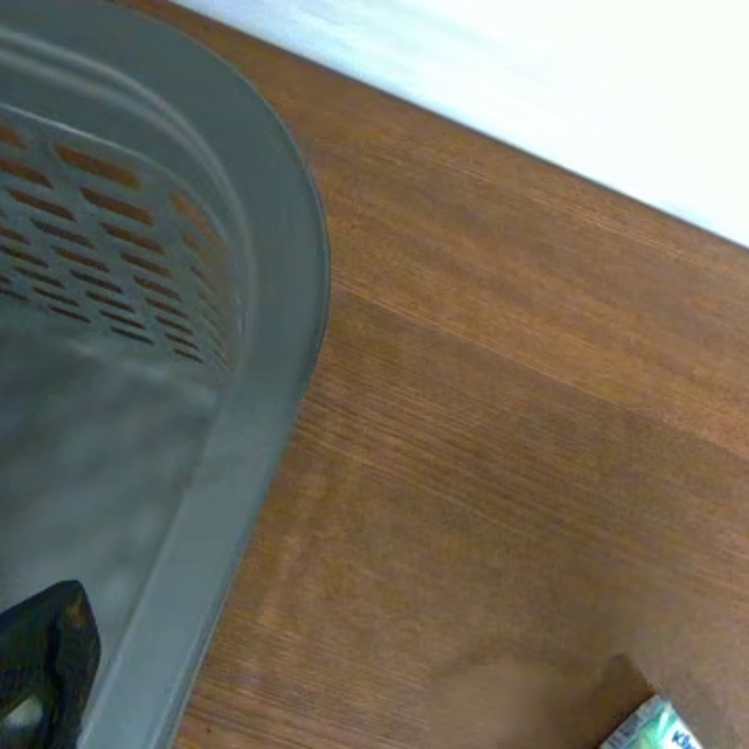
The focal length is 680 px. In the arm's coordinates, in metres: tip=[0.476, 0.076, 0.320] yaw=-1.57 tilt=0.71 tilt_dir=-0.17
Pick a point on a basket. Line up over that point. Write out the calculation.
Basket: at (48, 250)
Where the gripper would land: (351, 557)
Offset right in the image ≈ -0.140 m
Offset up in the image ≈ 0.130 m
Image right, in the arm's axes = (cos(yaw), sin(yaw)) = (cos(-1.57), sin(-1.57)) = (0.001, -1.000)
Image up, in the arm's axes = (-sin(yaw), cos(yaw)) = (1.000, 0.001)
Move = offset right × image right + offset up × image up = -0.140 × (0.001, -1.000) + 0.130 × (1.000, 0.001) = (0.130, 0.140) m
Goal = tip + move = (0.476, 0.076) + (0.130, 0.140) = (0.606, 0.216) m
Length of the move = √(0.130² + 0.140²) = 0.191 m
Lined up to begin with (within 0.02 m)? 0.191 ≥ 0.02, so no
